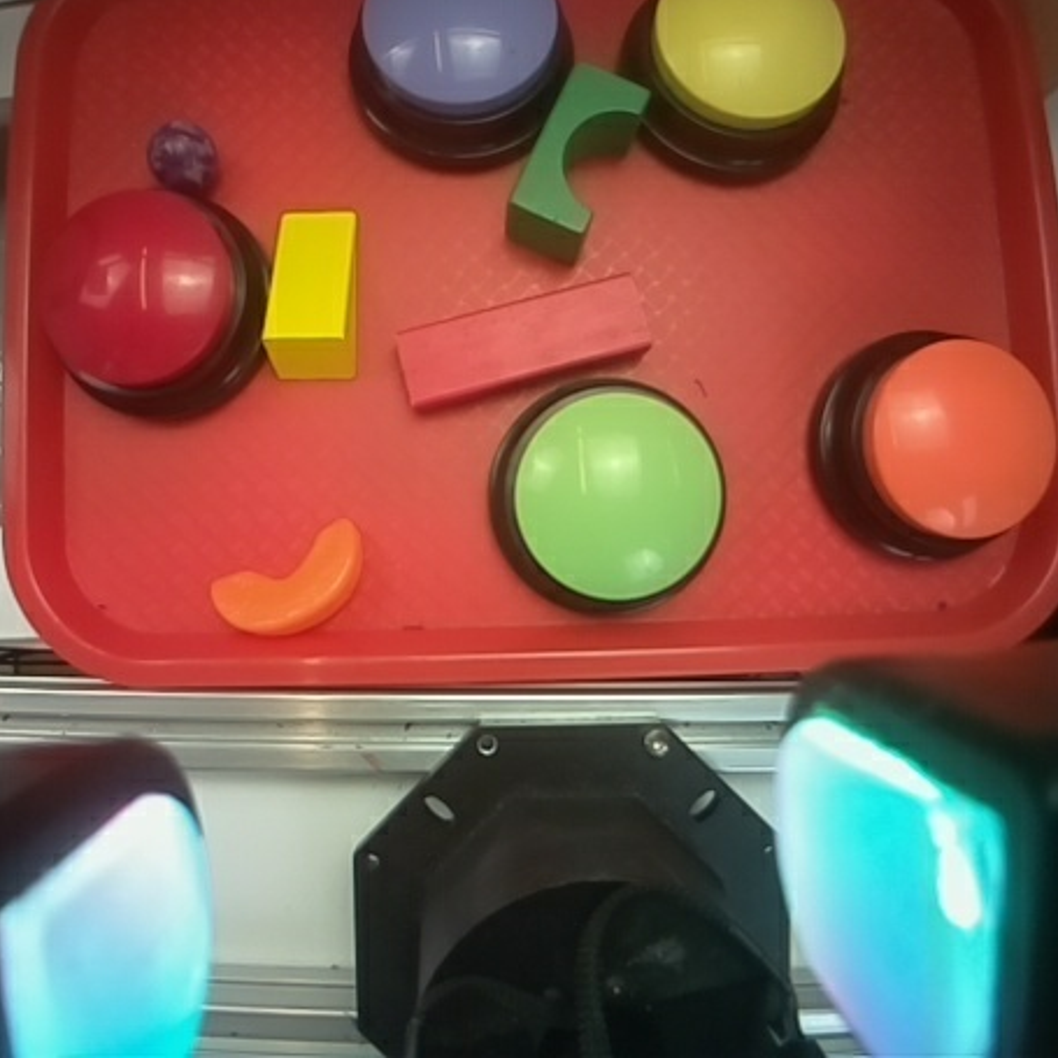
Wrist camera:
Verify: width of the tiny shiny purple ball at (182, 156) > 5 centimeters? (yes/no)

No.

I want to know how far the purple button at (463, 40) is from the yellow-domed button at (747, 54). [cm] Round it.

10 centimeters.

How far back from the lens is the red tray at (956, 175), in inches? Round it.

12 inches.

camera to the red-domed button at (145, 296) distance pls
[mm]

267 millimeters.

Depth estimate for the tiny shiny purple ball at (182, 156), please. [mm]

282 millimeters.

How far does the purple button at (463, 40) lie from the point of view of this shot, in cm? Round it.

27 centimeters.

